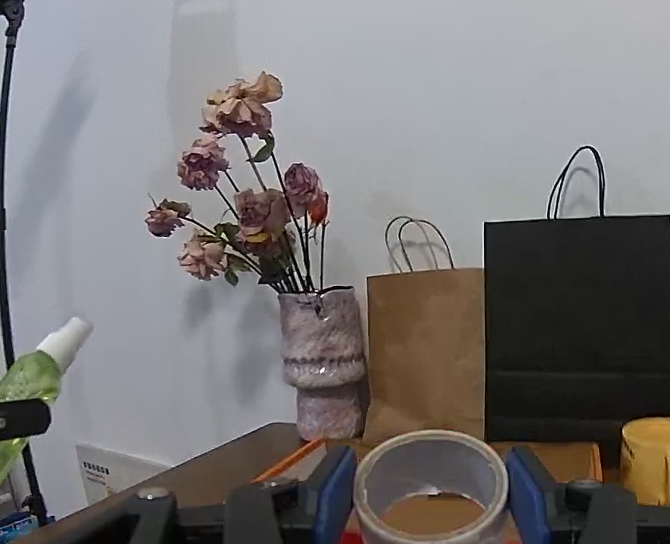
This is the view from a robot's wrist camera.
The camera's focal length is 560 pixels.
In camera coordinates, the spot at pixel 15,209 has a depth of 155.8 cm.
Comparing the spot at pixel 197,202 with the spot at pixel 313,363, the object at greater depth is the spot at pixel 197,202.
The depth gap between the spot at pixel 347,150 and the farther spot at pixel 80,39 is 42.2 cm.
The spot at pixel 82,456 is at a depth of 142.5 cm.
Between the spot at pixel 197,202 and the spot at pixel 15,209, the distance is 85.5 cm.
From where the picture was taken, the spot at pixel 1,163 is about 97.0 cm away.
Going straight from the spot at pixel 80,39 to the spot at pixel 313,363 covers 117.1 cm.
